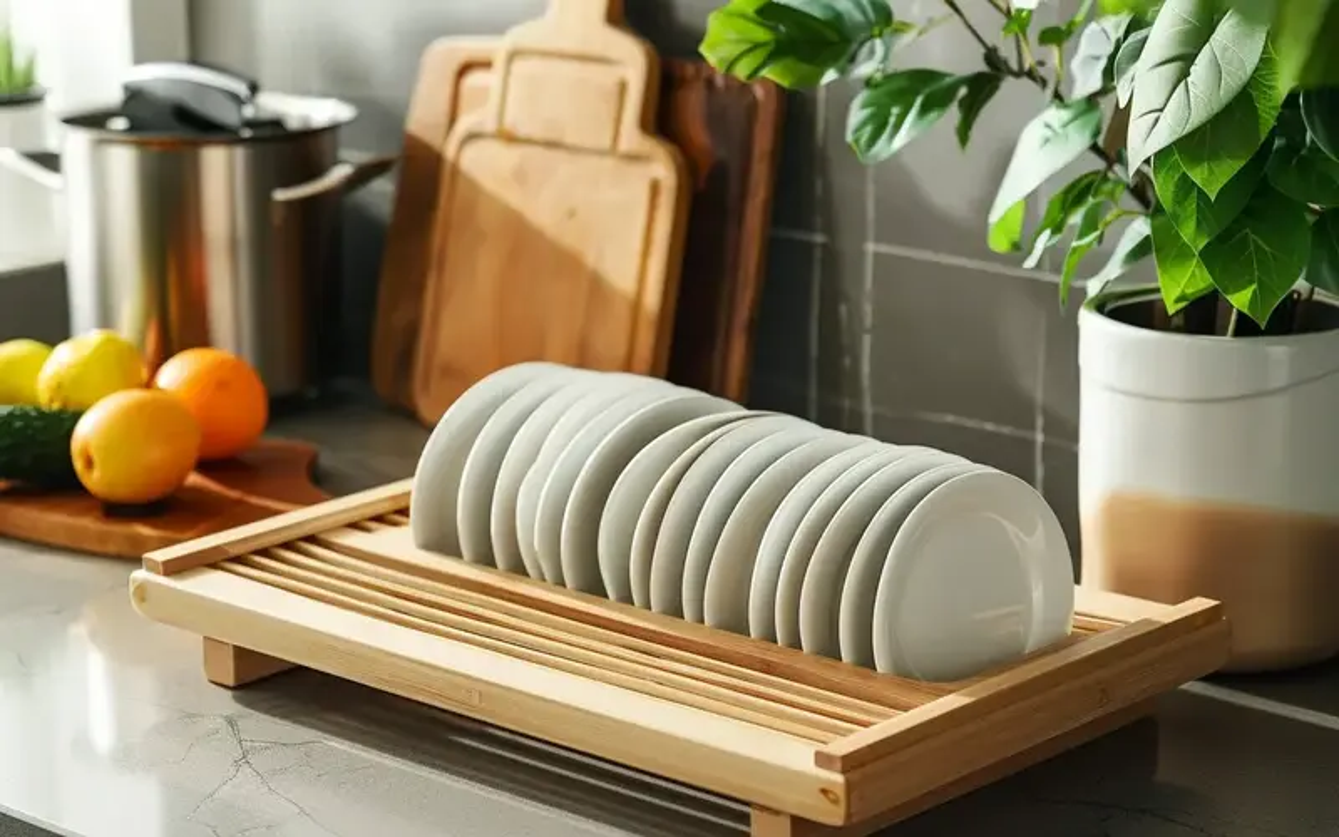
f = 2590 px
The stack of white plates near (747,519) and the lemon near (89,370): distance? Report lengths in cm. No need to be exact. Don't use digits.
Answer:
sixty-two centimetres
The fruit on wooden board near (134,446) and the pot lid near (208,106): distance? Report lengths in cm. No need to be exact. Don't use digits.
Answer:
thirty-six centimetres
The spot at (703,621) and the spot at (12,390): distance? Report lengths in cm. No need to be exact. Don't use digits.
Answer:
sixty-eight centimetres
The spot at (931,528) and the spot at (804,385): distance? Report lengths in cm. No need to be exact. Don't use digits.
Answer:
fifty-five centimetres
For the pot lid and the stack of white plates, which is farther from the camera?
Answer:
the pot lid
